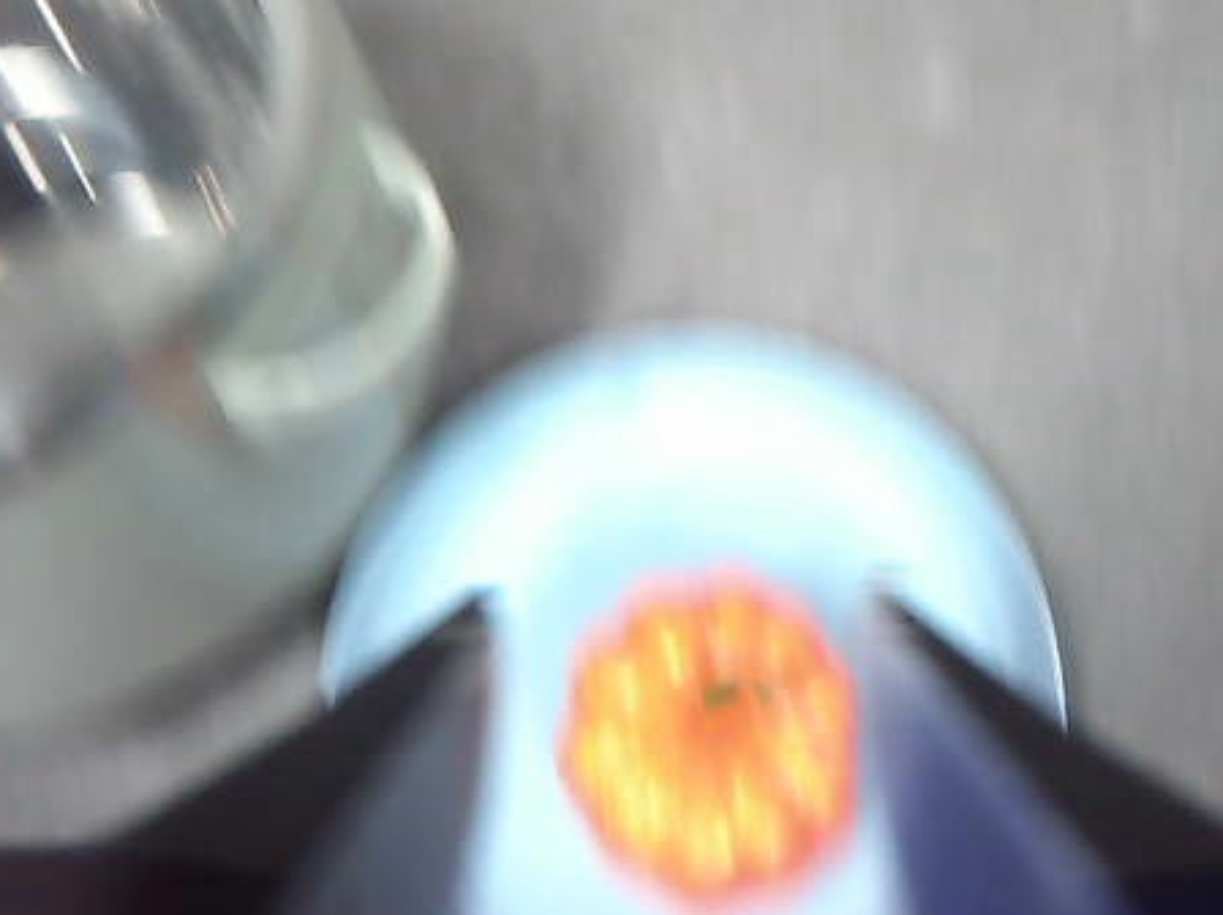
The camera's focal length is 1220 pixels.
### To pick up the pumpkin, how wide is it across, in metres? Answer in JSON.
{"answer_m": 0.072}

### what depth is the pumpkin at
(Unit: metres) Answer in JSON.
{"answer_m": 0.293}

